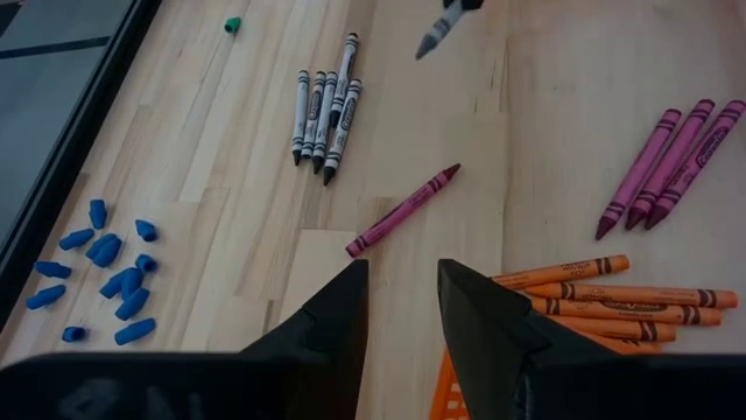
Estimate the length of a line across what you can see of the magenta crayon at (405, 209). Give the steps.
Physical size ≈ 9.1 cm
Opposite edges: (349, 254), (459, 167)
Size in pixels = sqrt((459 - 349)^2 + (254 - 167)^2) = 140 px
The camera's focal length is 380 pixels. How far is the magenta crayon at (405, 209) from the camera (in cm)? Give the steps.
Distance = focal length * physical size / size in pixels = 380 * 9.1 / 140 = 24.7 cm
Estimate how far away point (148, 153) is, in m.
0.34
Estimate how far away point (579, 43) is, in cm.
26.0
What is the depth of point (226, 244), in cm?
27.7
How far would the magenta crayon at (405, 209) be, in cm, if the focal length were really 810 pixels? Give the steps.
Distance = focal length * physical size / size in pixels = 810 * 9.1 / 140 = 52.6 cm
